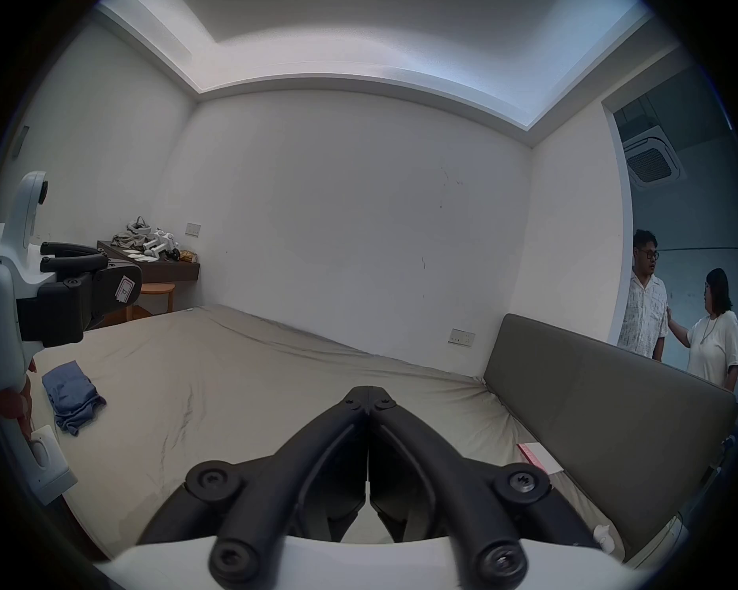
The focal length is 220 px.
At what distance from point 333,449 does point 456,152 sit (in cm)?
174.8

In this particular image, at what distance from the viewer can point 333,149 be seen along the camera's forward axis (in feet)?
4.386

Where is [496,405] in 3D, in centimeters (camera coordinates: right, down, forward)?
(70.3, 61.5, 101.4)

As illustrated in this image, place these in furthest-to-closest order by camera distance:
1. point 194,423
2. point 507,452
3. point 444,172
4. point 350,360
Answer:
point 444,172, point 350,360, point 507,452, point 194,423

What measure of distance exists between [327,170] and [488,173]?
3.729ft

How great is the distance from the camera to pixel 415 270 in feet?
4.533

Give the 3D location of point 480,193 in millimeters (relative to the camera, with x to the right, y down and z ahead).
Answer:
(769, -700, 1317)

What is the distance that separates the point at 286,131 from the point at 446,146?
1187mm

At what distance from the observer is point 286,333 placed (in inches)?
51.66

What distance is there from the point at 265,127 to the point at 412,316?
1841 mm

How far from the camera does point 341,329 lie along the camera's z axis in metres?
1.432

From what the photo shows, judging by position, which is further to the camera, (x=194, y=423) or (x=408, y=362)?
(x=408, y=362)

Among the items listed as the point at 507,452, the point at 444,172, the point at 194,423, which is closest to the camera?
the point at 194,423

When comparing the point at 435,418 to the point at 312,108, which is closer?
the point at 435,418

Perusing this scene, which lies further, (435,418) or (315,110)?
(315,110)

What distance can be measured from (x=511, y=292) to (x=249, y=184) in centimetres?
204.3

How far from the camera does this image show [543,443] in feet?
2.061

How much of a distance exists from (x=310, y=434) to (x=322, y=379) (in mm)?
942

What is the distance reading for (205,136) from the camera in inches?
53.08

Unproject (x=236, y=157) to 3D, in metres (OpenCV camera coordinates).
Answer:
(-1.052, -1.090, 1.362)

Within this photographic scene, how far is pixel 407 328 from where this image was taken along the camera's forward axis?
141.3 centimetres

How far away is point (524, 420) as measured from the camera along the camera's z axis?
0.812m

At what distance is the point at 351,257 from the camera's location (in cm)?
139.3
